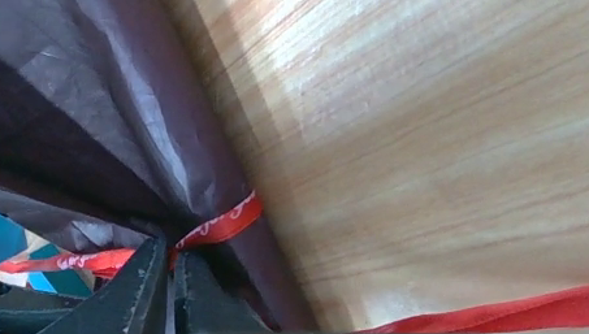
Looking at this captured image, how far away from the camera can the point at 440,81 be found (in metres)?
0.102

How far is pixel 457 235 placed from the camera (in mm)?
112

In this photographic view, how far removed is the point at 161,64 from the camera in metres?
0.125

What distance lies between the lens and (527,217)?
0.102 meters

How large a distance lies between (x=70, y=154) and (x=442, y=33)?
9.9 cm

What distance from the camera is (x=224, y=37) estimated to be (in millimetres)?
128

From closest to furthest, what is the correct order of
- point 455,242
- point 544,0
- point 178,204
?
point 544,0, point 455,242, point 178,204

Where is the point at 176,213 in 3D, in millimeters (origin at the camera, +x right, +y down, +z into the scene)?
(-31, 12, 140)

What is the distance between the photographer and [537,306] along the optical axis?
106 millimetres

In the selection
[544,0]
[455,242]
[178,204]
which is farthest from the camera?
[178,204]

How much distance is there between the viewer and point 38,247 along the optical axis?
26.2 cm

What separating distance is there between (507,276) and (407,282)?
21 mm

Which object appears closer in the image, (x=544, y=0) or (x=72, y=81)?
(x=544, y=0)

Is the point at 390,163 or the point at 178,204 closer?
the point at 390,163

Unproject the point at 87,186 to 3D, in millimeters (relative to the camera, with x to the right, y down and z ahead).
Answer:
(-58, 5, 151)

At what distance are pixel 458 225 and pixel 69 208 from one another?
0.101 m

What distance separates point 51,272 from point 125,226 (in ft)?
0.398

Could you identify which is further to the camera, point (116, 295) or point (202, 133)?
point (202, 133)

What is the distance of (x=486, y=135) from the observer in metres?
0.100

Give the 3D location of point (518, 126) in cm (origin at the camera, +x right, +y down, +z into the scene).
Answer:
(3.5, -0.6, 9.7)

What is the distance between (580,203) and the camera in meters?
0.096
